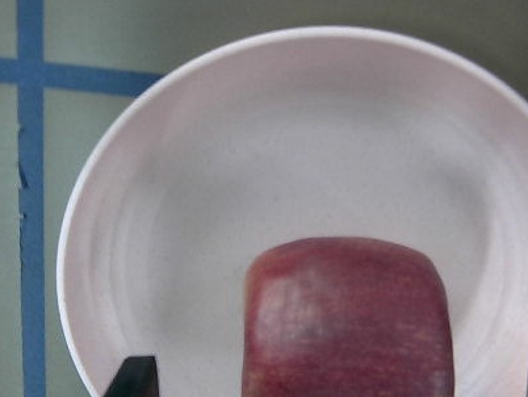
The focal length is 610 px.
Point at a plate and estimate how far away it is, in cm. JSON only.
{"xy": [290, 134], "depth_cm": 22.5}
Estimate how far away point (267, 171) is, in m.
0.231
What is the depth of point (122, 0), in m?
0.220
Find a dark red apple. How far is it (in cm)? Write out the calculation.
Position in the image: (348, 383)
Opposite edges: (244, 349), (451, 349)
Size in the image = 451 - 244 = 207 px
Physical size ≈ 6.1 cm
Depth = focal length · physical size / size in the image = 610 · 6.1 / 207 = 18.0 cm
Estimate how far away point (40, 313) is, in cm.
25.9
